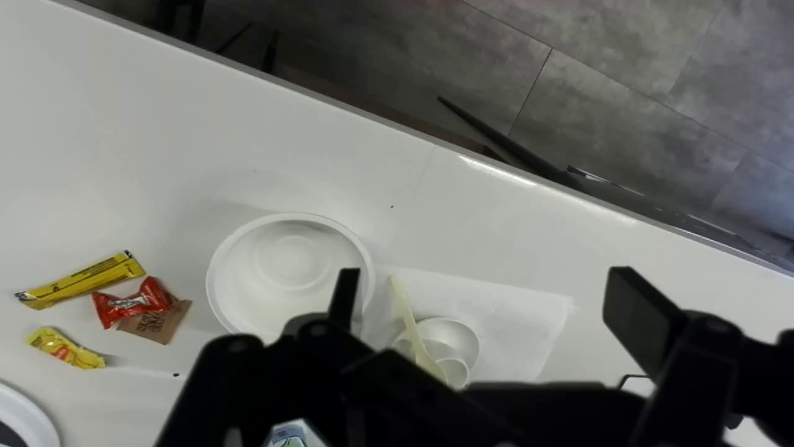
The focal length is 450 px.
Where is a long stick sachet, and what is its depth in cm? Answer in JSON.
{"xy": [80, 282], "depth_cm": 43.2}
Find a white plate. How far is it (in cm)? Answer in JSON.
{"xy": [292, 261], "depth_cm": 47.8}
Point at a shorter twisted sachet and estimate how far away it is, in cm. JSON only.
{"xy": [65, 348], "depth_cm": 45.9}
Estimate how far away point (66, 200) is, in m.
0.40
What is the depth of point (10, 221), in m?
0.40
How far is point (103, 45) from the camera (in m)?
0.36
